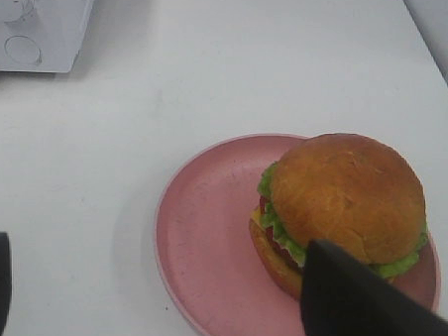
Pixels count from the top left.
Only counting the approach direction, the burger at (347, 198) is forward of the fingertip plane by 6.5 inches.
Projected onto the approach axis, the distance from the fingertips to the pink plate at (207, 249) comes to 8.9 inches.
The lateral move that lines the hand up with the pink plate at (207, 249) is 1.3 inches right.
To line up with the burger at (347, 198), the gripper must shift right.
